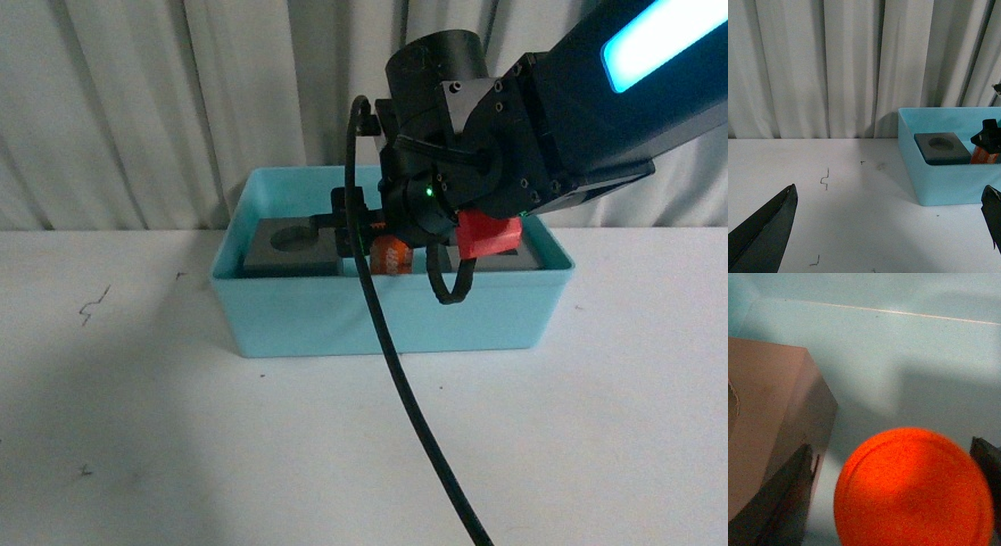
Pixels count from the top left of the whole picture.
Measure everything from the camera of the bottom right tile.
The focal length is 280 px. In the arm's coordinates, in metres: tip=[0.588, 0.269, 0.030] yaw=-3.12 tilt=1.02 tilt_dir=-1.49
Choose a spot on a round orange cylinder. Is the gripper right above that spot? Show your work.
Round orange cylinder: at (914, 491)
Spot straight below the gripper: (878, 446)
Gap right in the picture ~ 0.011 m
Gap up in the picture ~ -0.017 m
Picture right, in the arm's axes = (cos(yaw), sin(yaw)) = (cos(-3.12), sin(-3.12)) = (-1.000, -0.022)
Picture up, in the arm's axes = (-sin(yaw), cos(yaw)) = (0.022, -1.000)
Move = gap right * picture right + gap up * picture up = 0.011 * (-1.000, -0.022) + (-0.017) * (0.022, -1.000) = (-0.011, 0.017) m
New position = tip + move = (0.588, 0.269) + (-0.011, 0.017) = (0.577, 0.286) m
Length of the move = sqrt((-0.011)**2 + 0.017**2) = 0.02025 m
Lined up (within 0.02 m)? 0.02025 >= 0.02, so no
